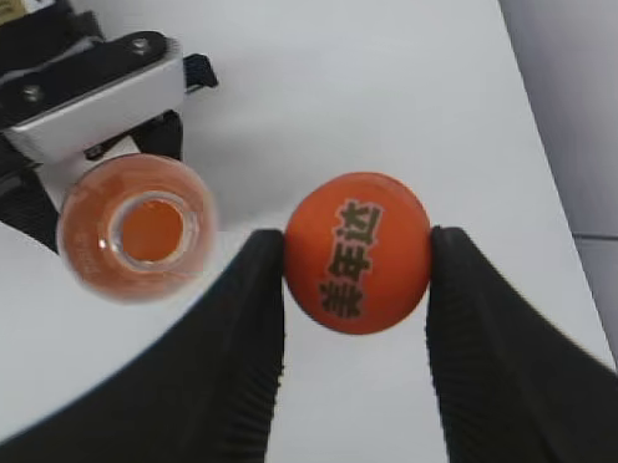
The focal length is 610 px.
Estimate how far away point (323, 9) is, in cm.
48.2
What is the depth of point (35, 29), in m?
0.289
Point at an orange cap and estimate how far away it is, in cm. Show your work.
Position in the image: (358, 252)
Edges: (357, 172), (357, 335)
Apparent span = 335 - 172 = 163 px
Physical span ≈ 3.1 cm
Distance from the camera = focal length · physical span / apparent span = 610 · 3.1 / 163 = 11.6 cm
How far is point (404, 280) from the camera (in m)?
0.112
